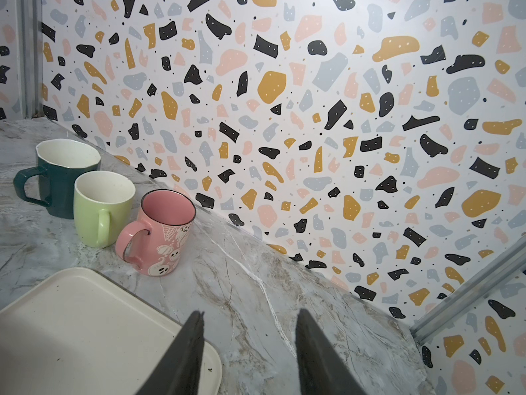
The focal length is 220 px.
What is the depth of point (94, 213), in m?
0.333
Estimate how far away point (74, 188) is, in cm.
33.1
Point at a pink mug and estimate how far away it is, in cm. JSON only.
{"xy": [167, 211], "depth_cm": 40.3}
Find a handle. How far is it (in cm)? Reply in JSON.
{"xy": [136, 226], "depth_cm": 31.2}
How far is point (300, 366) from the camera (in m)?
0.085
